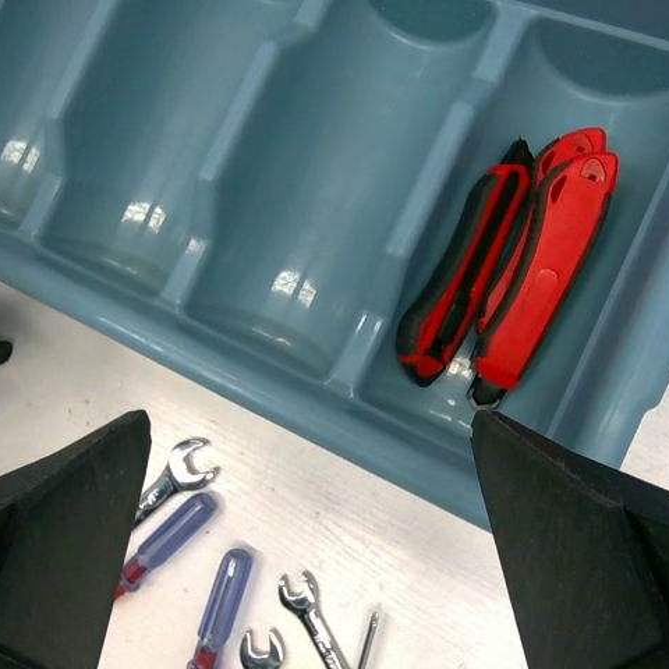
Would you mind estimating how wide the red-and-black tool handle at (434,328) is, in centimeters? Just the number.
3.0
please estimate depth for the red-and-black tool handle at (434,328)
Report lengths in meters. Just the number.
0.320
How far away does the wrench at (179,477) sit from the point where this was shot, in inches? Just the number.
14.9
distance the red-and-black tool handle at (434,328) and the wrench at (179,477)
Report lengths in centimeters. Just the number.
20.2
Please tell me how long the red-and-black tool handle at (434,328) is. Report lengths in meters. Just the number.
0.154
